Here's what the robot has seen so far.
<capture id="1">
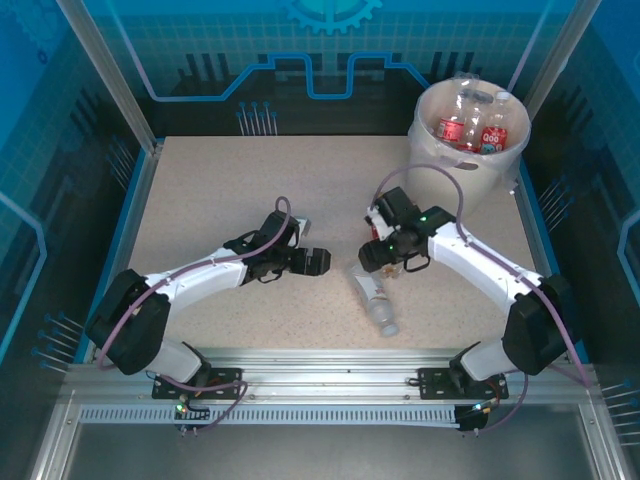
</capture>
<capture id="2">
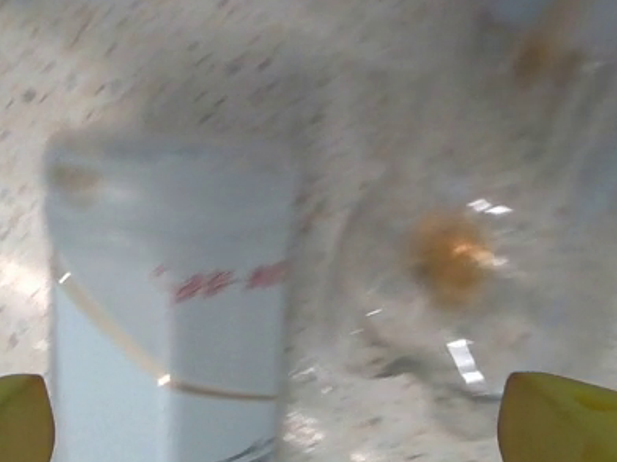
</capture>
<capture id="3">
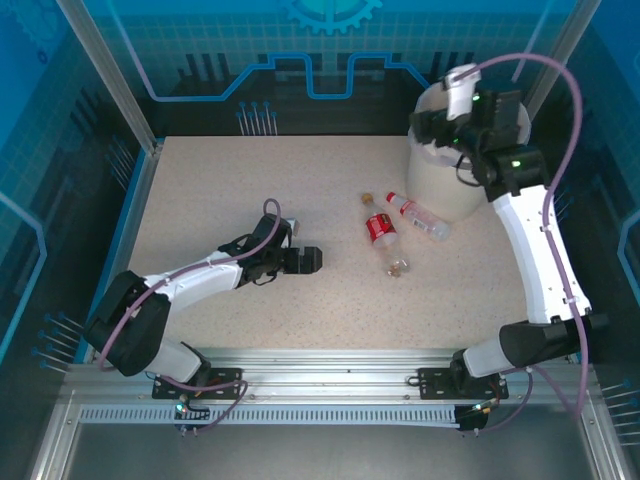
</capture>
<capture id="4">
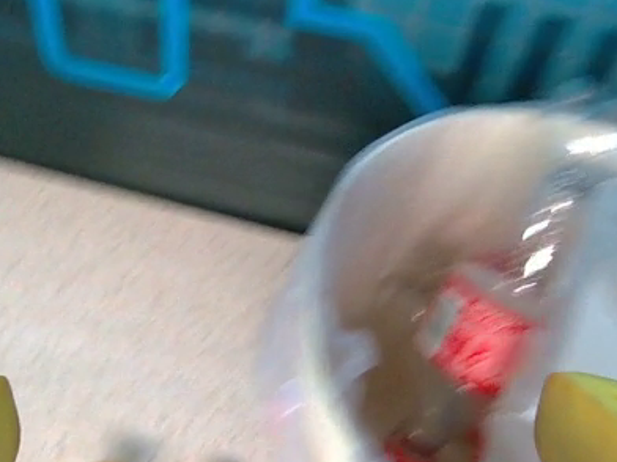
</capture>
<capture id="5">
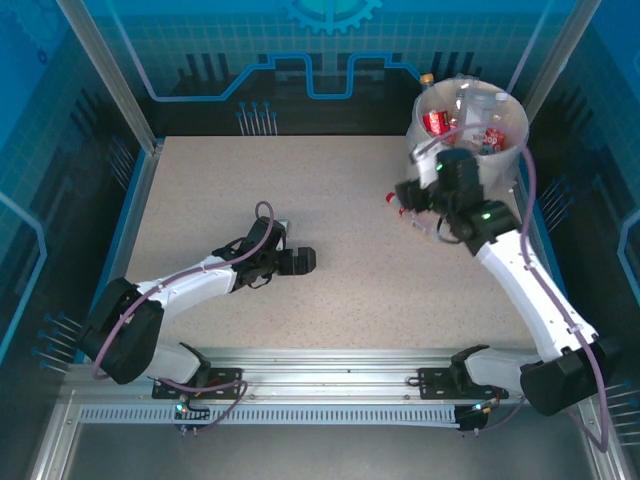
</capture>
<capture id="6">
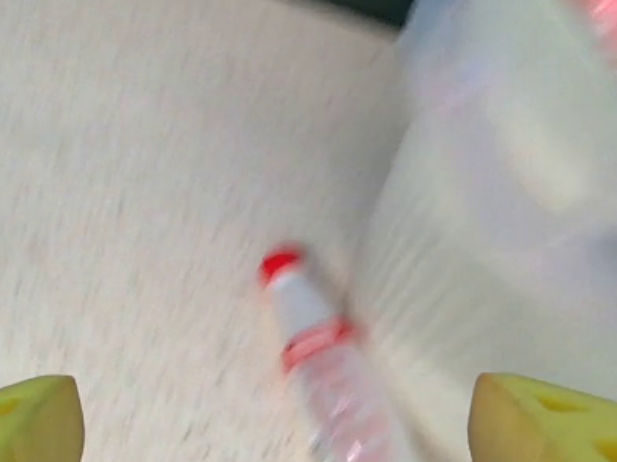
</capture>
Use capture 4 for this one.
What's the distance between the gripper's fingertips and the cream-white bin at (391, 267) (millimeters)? around 325 mm
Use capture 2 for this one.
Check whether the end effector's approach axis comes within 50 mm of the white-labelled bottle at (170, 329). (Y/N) Y
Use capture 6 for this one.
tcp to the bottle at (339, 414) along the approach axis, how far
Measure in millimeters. around 188 mm
